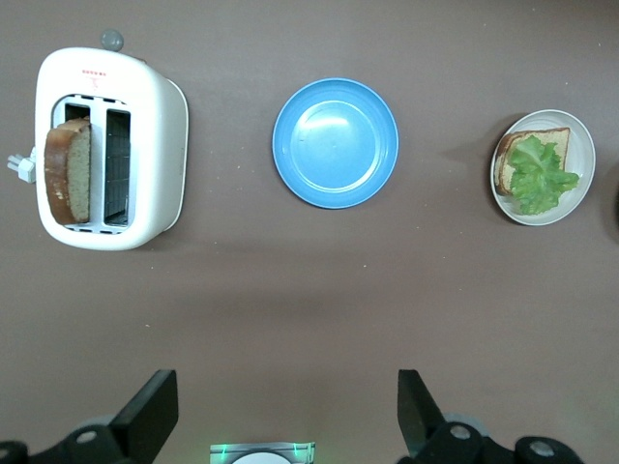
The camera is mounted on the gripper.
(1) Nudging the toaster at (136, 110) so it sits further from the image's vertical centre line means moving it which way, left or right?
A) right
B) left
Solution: B
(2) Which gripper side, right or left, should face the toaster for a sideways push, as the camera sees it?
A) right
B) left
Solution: B
